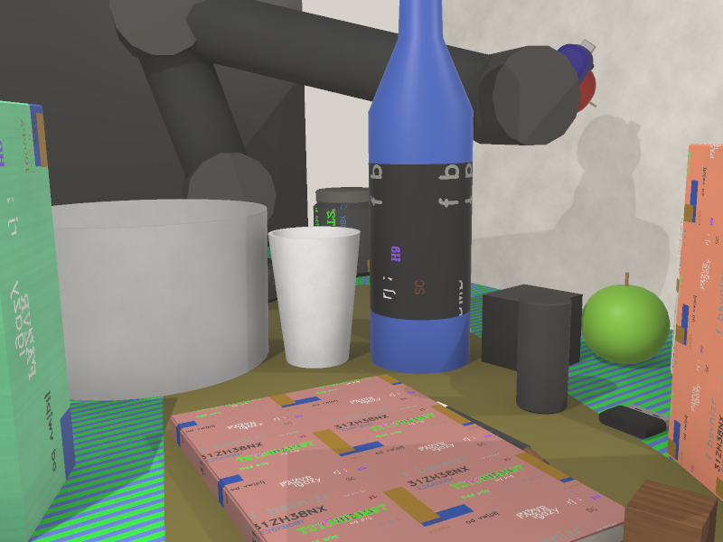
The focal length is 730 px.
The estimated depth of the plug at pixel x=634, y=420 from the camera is 16.6 inches.
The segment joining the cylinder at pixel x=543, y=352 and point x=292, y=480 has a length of 7.1 inches.
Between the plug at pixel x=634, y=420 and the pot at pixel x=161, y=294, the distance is 11.9 inches.
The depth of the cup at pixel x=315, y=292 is 20.8 inches.
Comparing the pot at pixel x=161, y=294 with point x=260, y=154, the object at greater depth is point x=260, y=154.
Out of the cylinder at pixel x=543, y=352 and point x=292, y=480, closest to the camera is point x=292, y=480.
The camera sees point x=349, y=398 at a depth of 17.7 inches.
